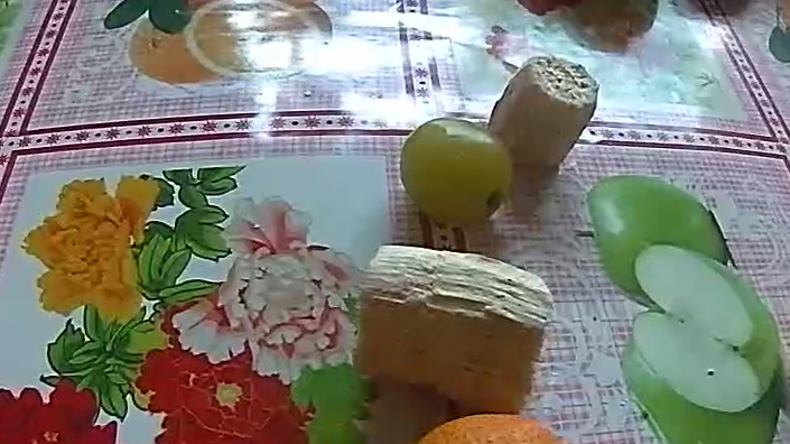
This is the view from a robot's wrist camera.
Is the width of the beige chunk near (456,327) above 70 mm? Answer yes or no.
No.
